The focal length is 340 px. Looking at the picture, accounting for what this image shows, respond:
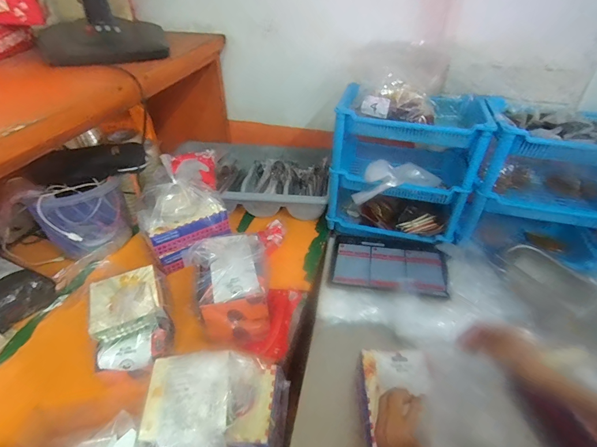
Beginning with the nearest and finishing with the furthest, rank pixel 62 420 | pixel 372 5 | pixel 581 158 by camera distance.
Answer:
pixel 62 420
pixel 581 158
pixel 372 5

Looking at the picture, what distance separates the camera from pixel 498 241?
807 mm

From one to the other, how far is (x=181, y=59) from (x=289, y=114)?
0.353 meters

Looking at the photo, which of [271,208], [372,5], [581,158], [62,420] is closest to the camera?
[62,420]

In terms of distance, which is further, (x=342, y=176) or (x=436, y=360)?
(x=342, y=176)

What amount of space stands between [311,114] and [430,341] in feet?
2.381

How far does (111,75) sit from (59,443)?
726mm

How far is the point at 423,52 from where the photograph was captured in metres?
0.691

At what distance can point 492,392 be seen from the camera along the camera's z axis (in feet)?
1.799

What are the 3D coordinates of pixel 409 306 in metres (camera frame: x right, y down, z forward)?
(0.213, 0.159, 0.644)

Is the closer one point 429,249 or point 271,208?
point 429,249

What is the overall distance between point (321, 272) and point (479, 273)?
1.056 ft

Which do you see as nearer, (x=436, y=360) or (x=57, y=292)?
(x=436, y=360)

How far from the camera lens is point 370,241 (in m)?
0.790

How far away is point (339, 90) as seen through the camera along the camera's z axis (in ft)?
3.033

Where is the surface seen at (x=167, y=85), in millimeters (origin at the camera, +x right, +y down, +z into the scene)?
(-331, -349, 850)

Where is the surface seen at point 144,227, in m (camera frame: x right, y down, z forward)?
(-0.329, 0.009, 0.717)

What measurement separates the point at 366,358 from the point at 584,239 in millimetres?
593

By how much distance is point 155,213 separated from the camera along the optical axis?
71.7 cm

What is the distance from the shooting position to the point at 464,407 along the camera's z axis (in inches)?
21.45

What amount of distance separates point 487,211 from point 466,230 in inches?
2.41

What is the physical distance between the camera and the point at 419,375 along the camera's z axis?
0.513 m

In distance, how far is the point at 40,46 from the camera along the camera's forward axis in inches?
26.62
